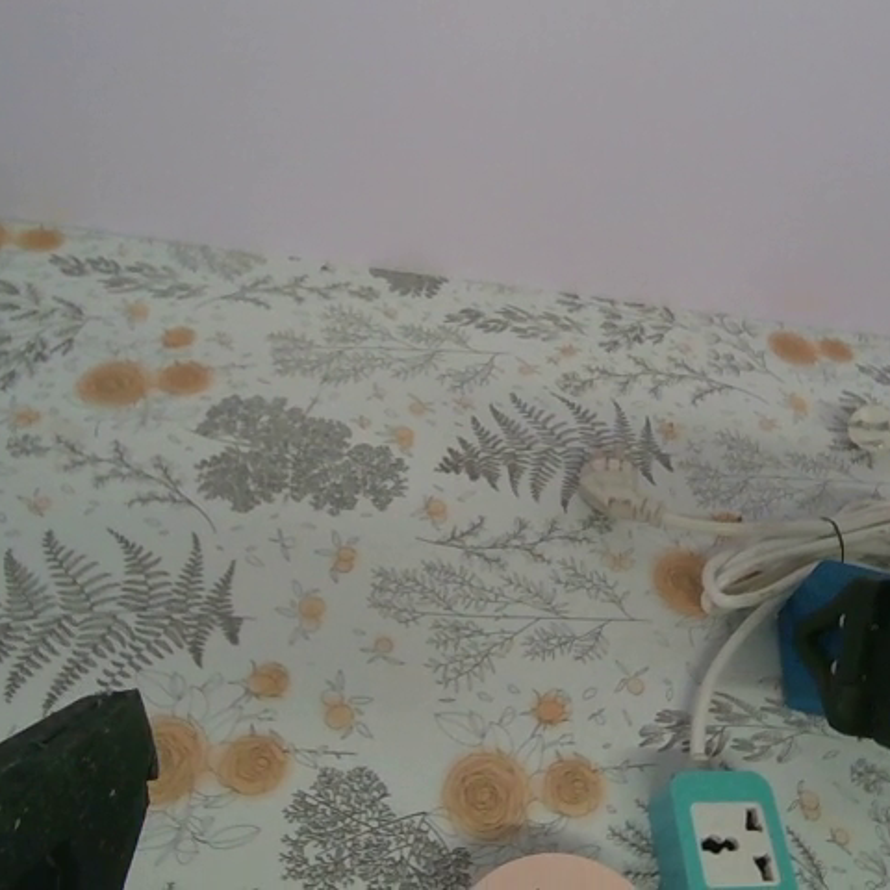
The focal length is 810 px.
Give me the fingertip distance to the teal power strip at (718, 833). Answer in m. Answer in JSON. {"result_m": 0.296}
